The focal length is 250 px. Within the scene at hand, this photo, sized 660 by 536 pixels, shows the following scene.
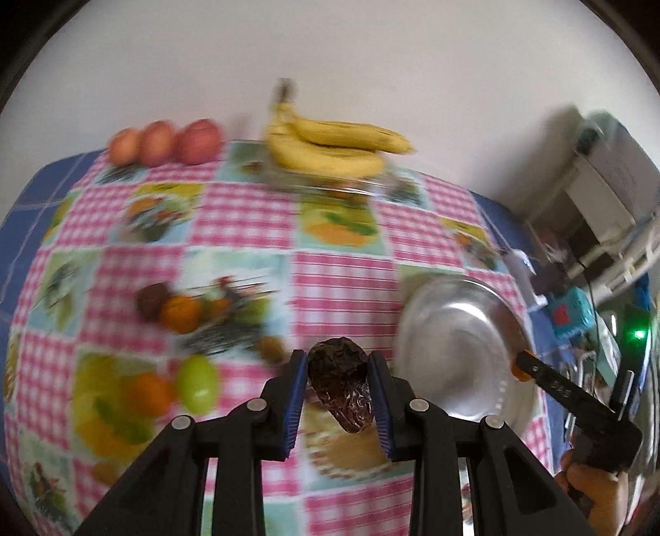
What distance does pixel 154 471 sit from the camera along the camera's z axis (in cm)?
4.4

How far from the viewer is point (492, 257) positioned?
0.38 meters

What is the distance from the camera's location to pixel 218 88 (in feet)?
0.93

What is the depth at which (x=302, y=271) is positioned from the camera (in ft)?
0.87

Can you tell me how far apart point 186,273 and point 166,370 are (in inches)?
3.96

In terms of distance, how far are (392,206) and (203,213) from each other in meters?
0.27

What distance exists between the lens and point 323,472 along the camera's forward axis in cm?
17.8

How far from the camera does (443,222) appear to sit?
0.39m

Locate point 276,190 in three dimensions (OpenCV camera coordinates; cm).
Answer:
(-8.0, -13.8, 32.6)

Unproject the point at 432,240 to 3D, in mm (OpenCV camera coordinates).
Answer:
(143, -72, 346)

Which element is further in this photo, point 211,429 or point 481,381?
point 481,381

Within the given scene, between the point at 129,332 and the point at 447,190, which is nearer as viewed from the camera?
the point at 129,332

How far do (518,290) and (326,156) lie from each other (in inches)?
14.74

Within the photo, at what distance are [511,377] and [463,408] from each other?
0.337 feet

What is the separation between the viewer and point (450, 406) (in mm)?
238

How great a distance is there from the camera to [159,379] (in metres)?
0.16

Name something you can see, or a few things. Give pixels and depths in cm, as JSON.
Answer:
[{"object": "orange", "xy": [520, 367], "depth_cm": 18.9}, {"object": "steel bowl", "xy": [454, 330], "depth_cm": 28.5}, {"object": "dark wrinkled date-like fruit", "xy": [340, 388], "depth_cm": 11.7}]

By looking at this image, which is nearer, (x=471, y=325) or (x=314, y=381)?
(x=314, y=381)
